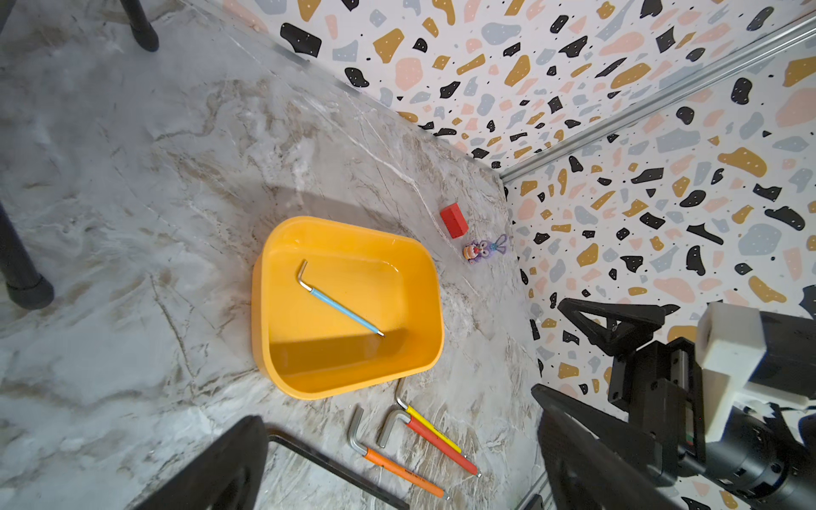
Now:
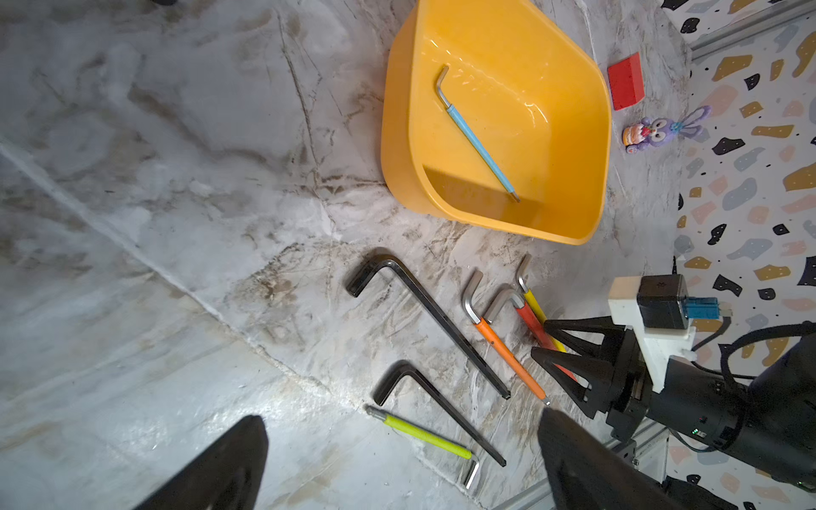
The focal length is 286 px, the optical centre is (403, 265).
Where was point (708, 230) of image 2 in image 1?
[548, 297]
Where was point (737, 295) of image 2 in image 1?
[578, 344]
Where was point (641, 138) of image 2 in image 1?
[475, 254]
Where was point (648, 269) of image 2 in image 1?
[511, 341]
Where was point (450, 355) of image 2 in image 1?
[345, 494]
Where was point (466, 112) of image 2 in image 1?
[328, 286]
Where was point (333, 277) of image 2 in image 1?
hidden
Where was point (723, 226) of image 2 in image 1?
[555, 294]
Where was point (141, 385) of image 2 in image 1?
out of view
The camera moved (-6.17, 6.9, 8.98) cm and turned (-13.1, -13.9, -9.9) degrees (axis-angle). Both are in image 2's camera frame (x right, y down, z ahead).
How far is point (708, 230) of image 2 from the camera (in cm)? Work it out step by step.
Same point in image 1: (548, 297)
Lens distortion: small
With the camera's turn undone = (548, 297) rotated by (13.1, 13.9, 9.9) degrees = (644, 266)
Shift in x = 644 − 708 = -64 px
Pixels from centre = 644 − 403 = 241 px
Depth = (focal length × move right − pixels from centre × move ahead) ÷ shift = (286 × (-6.17) − 241 × 8.98) ÷ (-64) = (-1764.62 − 2164.18) ÷ (-64) = -3928.8 ÷ (-64) = 61.4 cm
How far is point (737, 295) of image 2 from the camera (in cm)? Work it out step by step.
Same point in image 1: (578, 344)
Lens distortion: small
With the camera's turn undone = (578, 344) rotated by (13.1, 13.9, 9.9) degrees = (664, 324)
Shift in x = 664 − 737 = -73 px
Pixels from centre = 664 − 403 = 261 px
Depth = (focal length × move right − pixels from centre × move ahead) ÷ shift = (286 × (-6.17) − 261 × 8.98) ÷ (-73) = (-1764.62 − 2343.78) ÷ (-73) = -4108.4 ÷ (-73) = 56.3 cm
